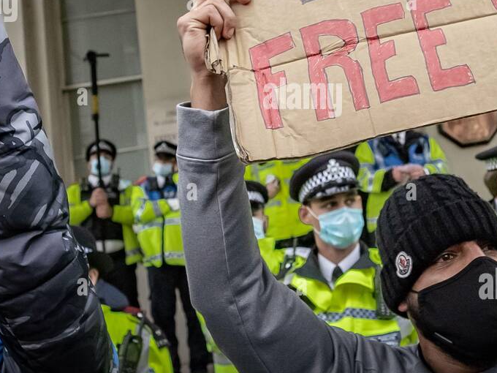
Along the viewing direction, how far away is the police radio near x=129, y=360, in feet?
approx. 10 feet
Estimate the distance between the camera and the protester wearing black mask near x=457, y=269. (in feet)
approx. 6 feet
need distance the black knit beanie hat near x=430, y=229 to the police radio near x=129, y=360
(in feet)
approx. 6 feet
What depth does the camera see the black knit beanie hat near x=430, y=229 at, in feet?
approx. 6 feet
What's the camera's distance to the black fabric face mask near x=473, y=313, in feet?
approx. 5 feet
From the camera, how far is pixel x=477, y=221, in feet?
approx. 6 feet
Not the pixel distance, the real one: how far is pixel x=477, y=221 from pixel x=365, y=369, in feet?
approx. 1 foot
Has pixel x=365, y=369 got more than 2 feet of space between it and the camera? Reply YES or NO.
YES
